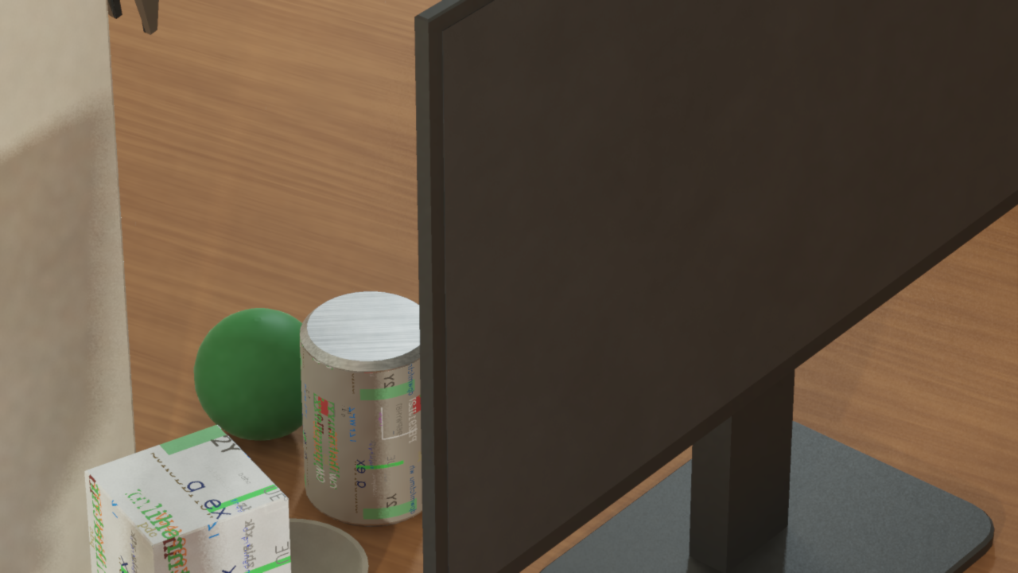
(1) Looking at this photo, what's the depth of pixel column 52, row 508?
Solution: 2.09 metres
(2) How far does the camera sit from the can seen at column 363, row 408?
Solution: 2.19 metres
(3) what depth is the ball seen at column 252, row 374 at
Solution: 2.26 metres
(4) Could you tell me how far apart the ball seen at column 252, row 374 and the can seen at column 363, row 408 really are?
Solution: 0.09 metres
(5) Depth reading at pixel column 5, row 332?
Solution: 2.00 metres
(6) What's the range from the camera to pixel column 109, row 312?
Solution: 2.10 metres
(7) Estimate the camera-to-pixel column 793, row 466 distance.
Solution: 2.27 metres
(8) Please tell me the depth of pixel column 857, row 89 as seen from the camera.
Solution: 2.09 metres
